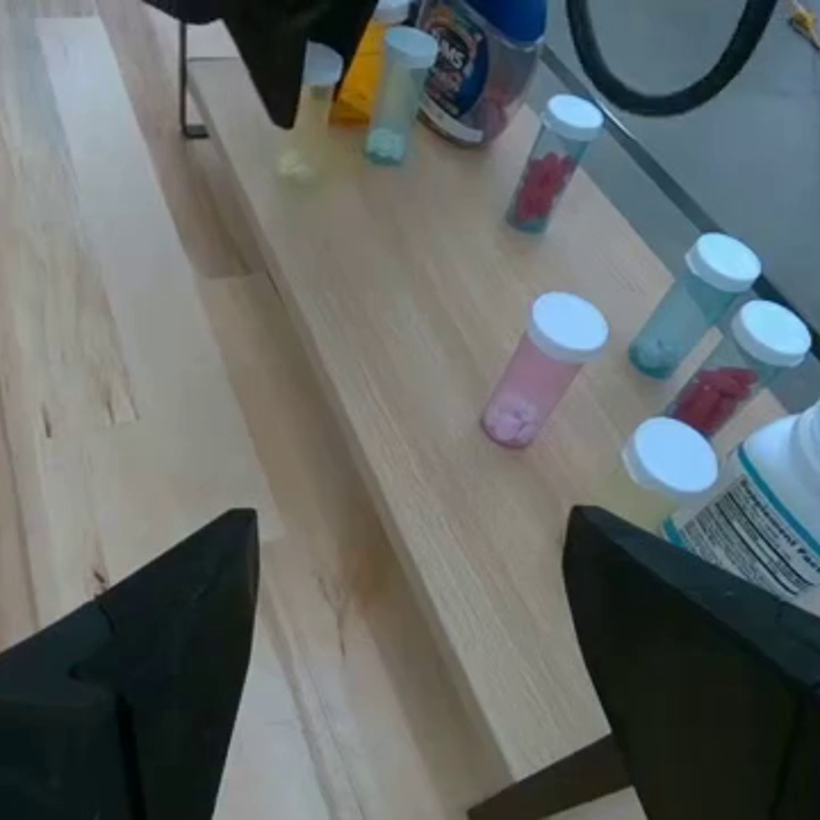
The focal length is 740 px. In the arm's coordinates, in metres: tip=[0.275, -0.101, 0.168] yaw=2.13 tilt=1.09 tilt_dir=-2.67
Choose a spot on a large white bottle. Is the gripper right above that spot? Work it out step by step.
Large white bottle: pixel (814, 493)
Going straight down, the gripper lands: below the picture
Offset right in the picture ≈ 0.137 m
Offset up in the picture ≈ 0.066 m
Picture right, in the arm's axes = (cos(yaw), sin(yaw)) = (cos(2.13), sin(2.13)) = (-0.531, 0.848)
Picture up, in the arm's axes = (-sin(yaw), cos(yaw)) = (-0.848, -0.531)
Move = offset right * picture right + offset up * picture up = 0.137 * (-0.531, 0.848) + 0.066 * (-0.848, -0.531) = (-0.129, 0.081) m
New position = tip + move = (0.275, -0.101) + (-0.129, 0.081) = (0.146, -0.020) m
Length of the move = sqrt((-0.129)^2 + 0.081^2) = 0.152 m
Lined up (within 0.02 m)? 0.152 >= 0.02, so no
